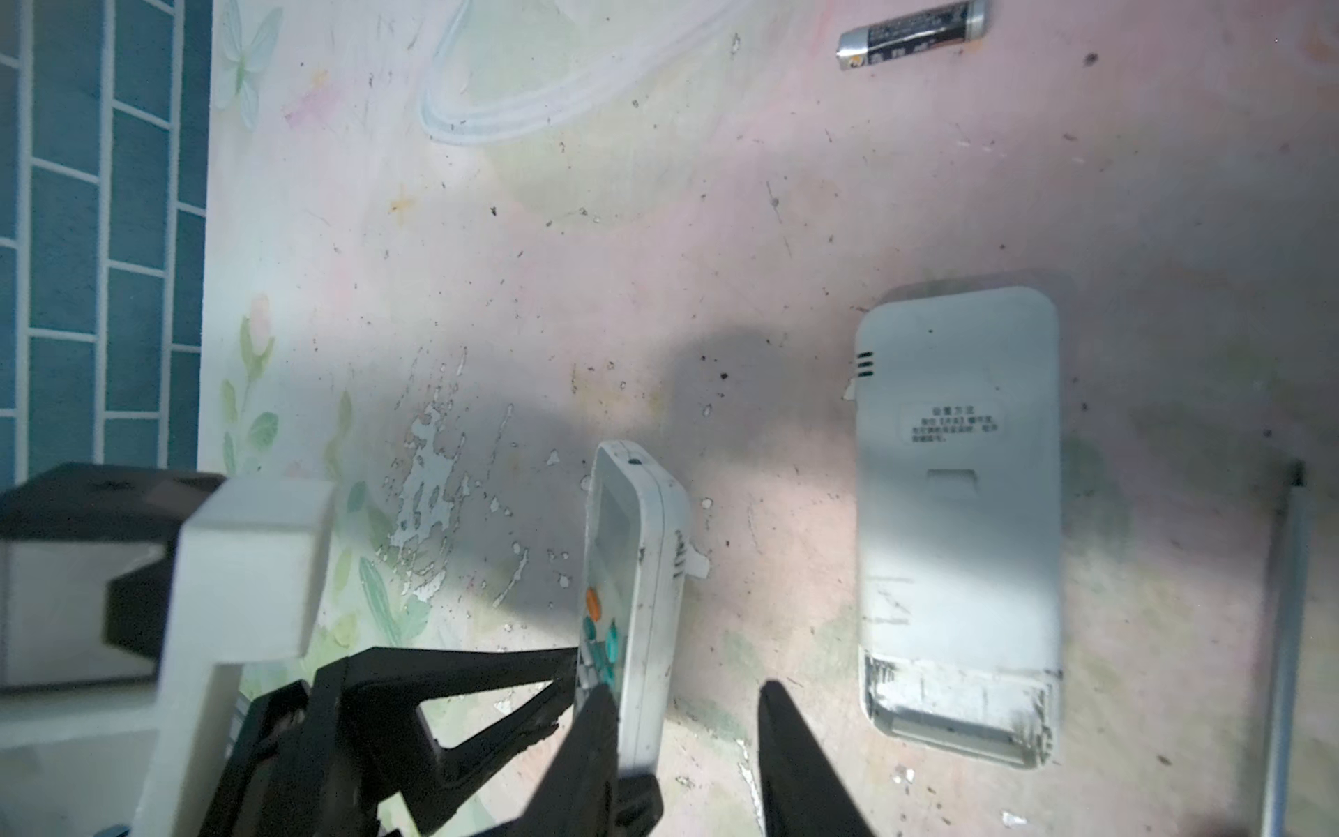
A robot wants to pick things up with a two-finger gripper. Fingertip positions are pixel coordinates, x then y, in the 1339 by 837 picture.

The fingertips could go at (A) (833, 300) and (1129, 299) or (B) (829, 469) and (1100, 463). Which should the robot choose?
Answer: B

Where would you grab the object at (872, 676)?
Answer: [[830, 521], [1099, 541]]

